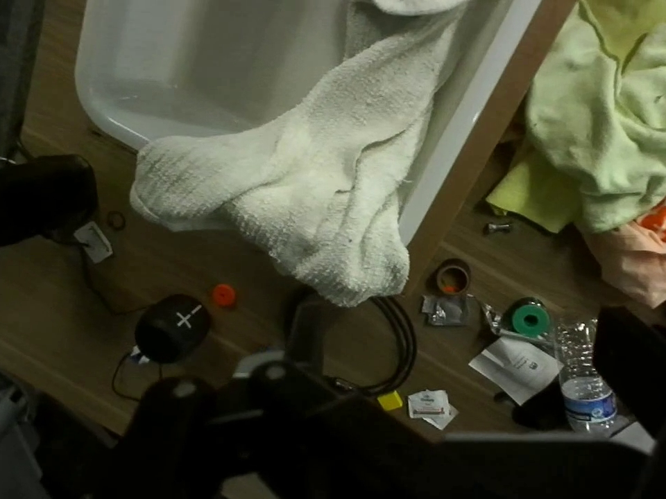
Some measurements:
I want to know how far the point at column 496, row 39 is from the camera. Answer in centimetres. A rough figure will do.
Approximately 29cm.
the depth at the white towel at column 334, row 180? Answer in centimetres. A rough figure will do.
About 37cm from the camera.
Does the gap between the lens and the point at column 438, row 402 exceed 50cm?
yep
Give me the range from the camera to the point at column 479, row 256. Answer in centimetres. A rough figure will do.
Close to 70cm.
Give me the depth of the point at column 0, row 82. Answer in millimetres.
Close to 1695mm.
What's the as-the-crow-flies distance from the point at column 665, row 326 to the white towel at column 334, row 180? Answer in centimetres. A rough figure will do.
Straight line: 56cm.
